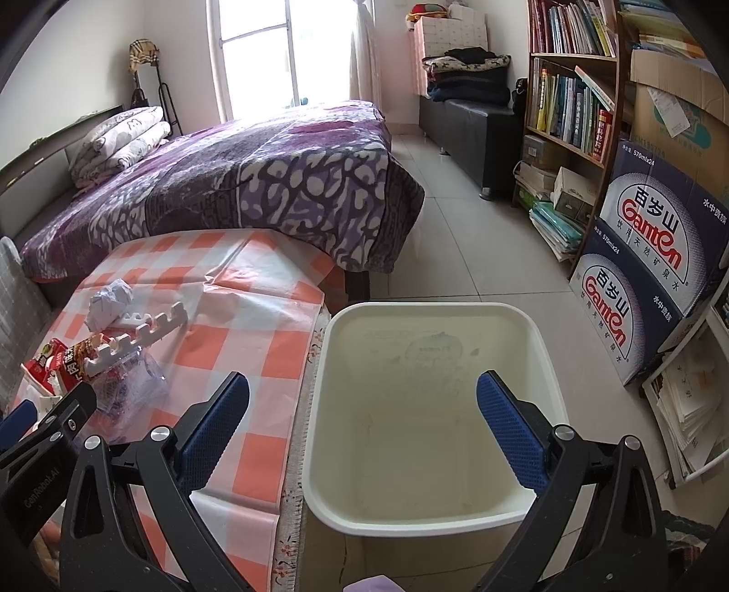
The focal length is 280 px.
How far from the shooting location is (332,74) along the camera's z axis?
6.083 feet

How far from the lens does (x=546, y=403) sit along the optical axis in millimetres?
213

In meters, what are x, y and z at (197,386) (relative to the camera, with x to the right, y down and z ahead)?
(-0.166, 0.089, 0.234)

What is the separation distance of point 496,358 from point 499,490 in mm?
181

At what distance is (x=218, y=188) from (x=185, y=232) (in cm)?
11.2

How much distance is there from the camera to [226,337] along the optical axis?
0.278 m

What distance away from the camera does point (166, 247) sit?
43.1 cm

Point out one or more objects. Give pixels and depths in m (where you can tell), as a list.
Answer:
- bookshelf (570, 100)
- white bin (438, 515): 0.320 m

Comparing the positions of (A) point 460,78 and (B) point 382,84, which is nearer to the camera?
(A) point 460,78

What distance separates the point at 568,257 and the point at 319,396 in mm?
811

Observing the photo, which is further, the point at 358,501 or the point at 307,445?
the point at 358,501

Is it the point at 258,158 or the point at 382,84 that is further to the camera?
the point at 382,84

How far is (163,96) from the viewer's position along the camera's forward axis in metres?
1.652

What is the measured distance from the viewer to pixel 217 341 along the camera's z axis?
0.274 meters

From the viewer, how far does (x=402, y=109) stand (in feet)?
6.561

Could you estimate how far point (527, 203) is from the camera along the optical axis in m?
0.918

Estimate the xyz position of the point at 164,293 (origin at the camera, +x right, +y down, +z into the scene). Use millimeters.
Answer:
(-287, -6, 329)

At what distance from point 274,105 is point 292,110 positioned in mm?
1162
